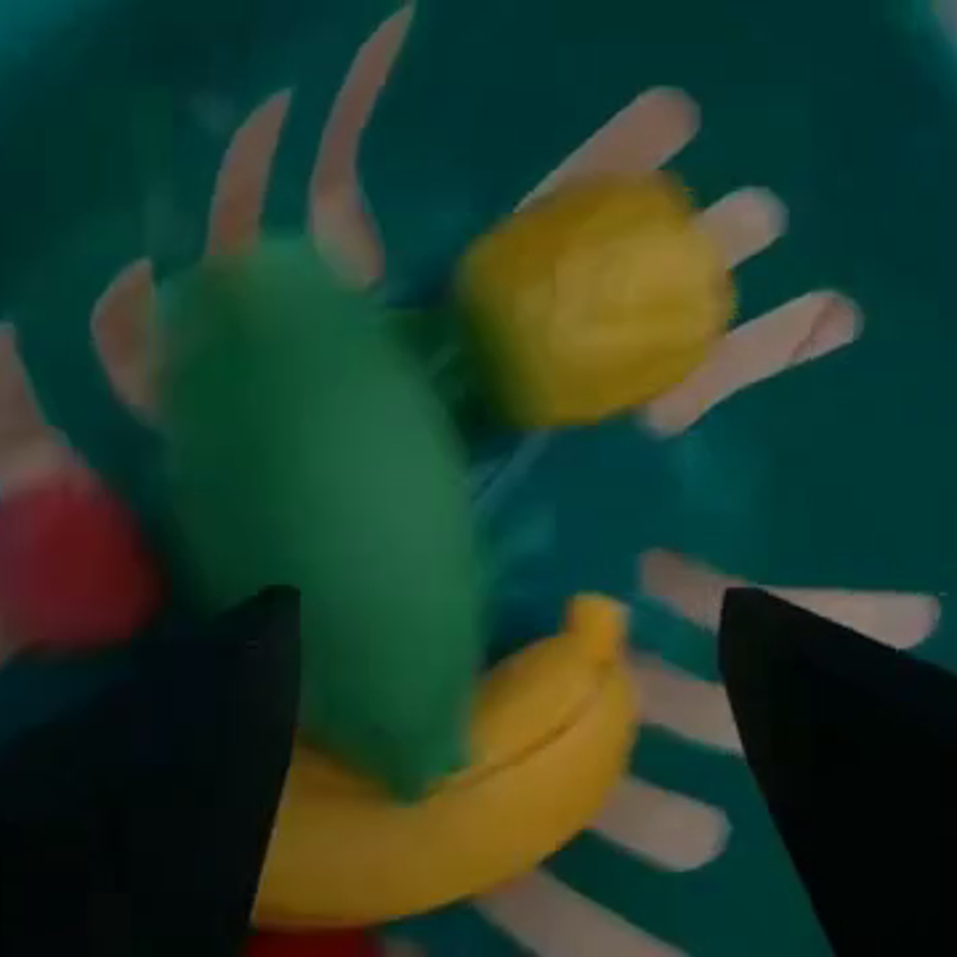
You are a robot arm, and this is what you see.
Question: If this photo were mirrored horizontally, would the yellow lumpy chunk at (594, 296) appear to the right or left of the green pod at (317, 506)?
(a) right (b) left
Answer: (b) left

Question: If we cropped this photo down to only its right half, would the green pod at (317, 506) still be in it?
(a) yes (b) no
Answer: (b) no

